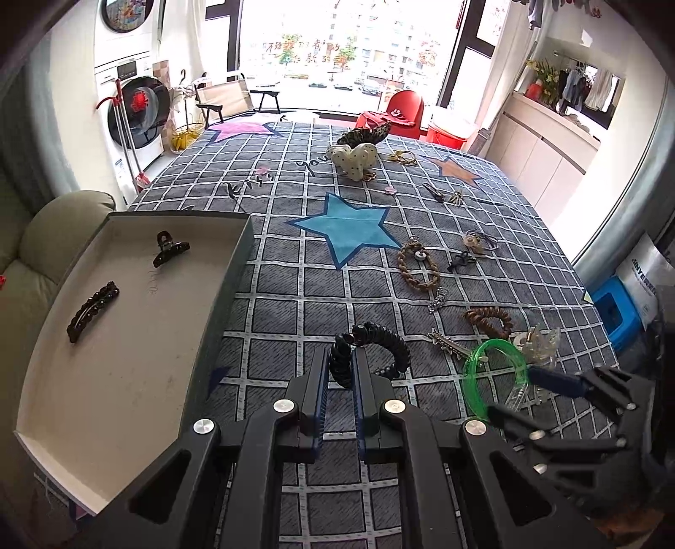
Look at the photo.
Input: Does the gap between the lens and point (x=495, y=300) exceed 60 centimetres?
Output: no
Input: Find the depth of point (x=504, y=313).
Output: 23.0 centimetres
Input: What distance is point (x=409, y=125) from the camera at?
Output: 146.4 centimetres
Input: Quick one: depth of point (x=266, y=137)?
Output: 45.5 centimetres
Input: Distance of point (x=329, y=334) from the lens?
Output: 21.1 centimetres
